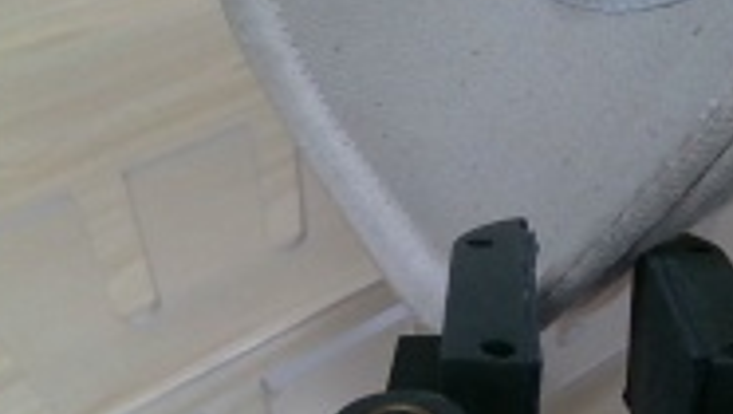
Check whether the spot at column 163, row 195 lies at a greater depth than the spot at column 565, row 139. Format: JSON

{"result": true}

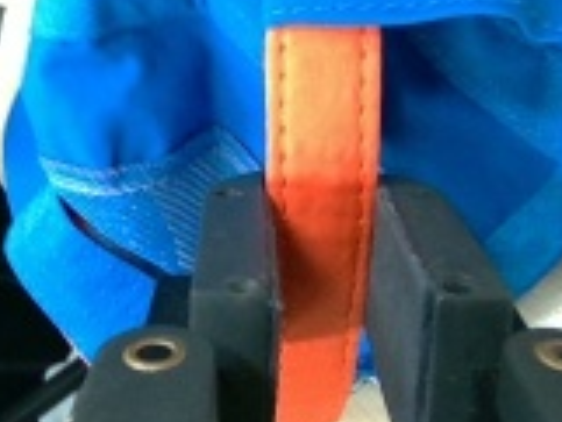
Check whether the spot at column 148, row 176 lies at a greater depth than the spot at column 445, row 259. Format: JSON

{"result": true}

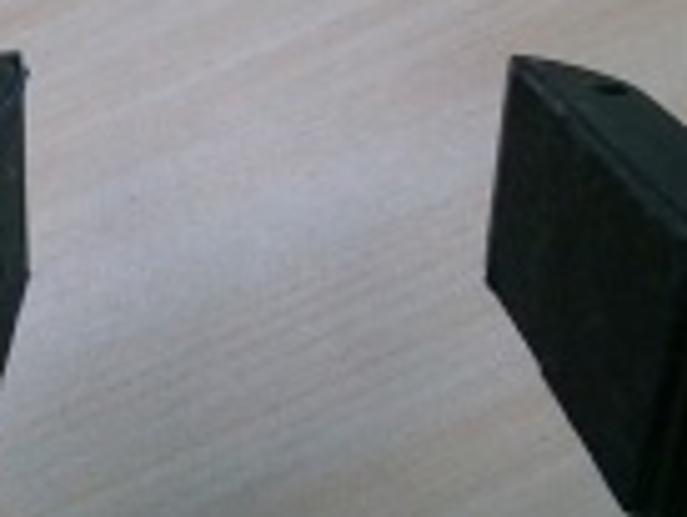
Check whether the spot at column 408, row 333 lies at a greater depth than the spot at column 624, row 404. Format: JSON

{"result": true}

